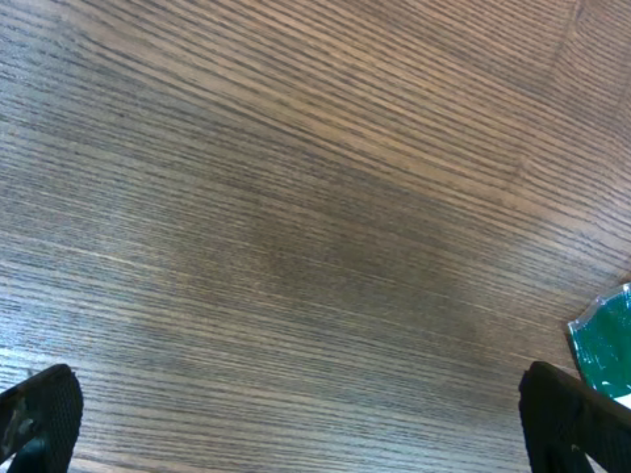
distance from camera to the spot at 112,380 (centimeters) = 13.7
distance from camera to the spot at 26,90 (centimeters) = 12.1
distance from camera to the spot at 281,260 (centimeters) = 14.7
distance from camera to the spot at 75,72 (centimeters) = 12.4
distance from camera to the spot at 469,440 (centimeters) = 17.7
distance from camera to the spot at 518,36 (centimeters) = 16.0
